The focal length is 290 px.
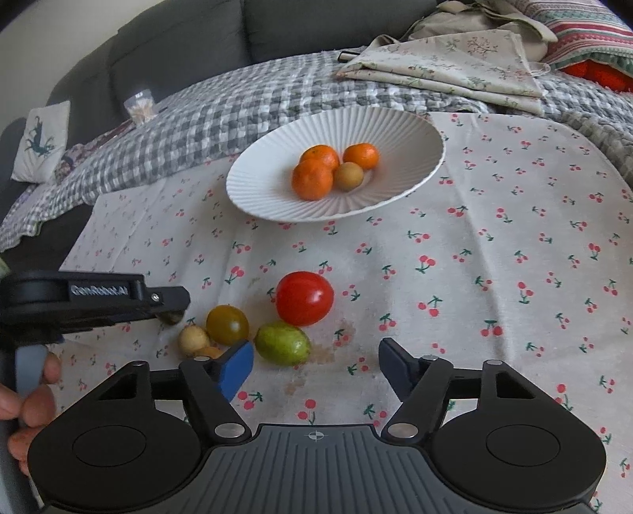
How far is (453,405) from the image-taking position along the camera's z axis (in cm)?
12.5

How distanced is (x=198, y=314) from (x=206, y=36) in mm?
927

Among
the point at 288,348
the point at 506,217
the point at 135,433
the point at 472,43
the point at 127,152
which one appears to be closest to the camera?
the point at 135,433

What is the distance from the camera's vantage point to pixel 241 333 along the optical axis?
192 millimetres

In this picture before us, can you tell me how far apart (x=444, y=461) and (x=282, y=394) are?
0.138 m

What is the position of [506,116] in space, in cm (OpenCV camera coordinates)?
(23.6, -19.6, 27.4)

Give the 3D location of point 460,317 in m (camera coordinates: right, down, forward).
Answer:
(0.091, 0.028, 0.170)

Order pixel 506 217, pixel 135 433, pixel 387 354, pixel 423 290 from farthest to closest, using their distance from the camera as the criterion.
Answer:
pixel 506 217, pixel 423 290, pixel 387 354, pixel 135 433

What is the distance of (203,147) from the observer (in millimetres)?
391

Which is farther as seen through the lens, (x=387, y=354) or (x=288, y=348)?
(x=288, y=348)

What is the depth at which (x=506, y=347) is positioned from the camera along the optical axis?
148 mm

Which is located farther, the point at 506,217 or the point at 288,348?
the point at 506,217

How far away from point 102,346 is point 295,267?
214mm

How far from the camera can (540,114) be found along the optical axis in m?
0.265

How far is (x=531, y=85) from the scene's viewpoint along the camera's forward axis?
26.6 cm

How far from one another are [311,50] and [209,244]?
0.705 meters

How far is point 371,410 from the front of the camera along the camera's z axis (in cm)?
14.9

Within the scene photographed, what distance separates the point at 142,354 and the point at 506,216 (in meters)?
0.333

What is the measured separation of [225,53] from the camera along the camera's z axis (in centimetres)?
69.4

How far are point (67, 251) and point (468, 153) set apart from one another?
0.657 m

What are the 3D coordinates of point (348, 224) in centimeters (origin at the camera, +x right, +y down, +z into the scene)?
(2.7, -4.2, 25.0)

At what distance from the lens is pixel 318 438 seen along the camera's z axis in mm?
55

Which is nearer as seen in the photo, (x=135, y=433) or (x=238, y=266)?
(x=135, y=433)
